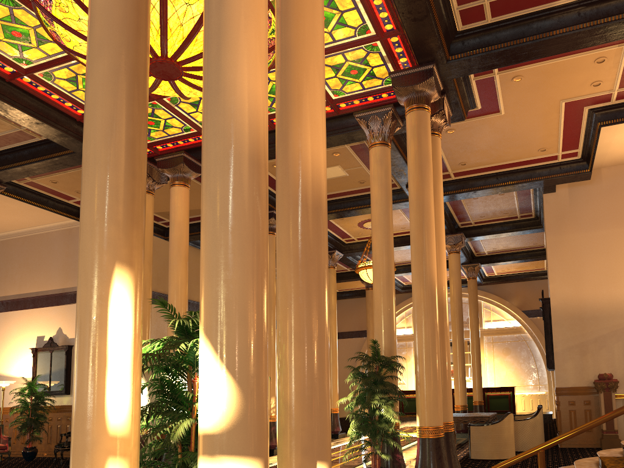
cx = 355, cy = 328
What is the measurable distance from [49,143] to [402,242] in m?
9.95

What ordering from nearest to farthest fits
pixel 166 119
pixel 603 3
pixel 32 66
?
pixel 603 3
pixel 32 66
pixel 166 119

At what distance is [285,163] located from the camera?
3.52m

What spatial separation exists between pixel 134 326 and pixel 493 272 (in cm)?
2086

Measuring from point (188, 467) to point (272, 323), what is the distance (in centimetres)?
948

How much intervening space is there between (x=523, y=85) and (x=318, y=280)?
6.85 metres

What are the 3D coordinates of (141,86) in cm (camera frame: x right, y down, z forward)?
(-128, -144, 315)

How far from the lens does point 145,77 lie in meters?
3.21

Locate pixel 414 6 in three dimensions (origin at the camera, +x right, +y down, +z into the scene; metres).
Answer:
(0.67, -3.80, 6.25)

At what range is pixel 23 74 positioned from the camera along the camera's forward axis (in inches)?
301

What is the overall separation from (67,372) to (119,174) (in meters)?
12.6

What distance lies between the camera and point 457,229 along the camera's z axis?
15.9 m

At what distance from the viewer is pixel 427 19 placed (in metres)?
6.47

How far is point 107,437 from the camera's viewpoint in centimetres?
281

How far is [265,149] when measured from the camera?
2.82 m

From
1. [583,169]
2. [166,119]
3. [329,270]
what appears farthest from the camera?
[329,270]

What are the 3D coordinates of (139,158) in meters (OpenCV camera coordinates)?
(-1.27, -1.00, 3.10)

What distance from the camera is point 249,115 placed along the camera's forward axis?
2743 millimetres

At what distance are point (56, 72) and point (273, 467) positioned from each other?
7498 millimetres

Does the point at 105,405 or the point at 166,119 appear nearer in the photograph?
the point at 105,405

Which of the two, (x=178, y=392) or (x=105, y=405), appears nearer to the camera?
(x=105, y=405)

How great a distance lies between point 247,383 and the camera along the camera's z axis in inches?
101

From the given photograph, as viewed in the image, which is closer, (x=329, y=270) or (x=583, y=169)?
(x=583, y=169)
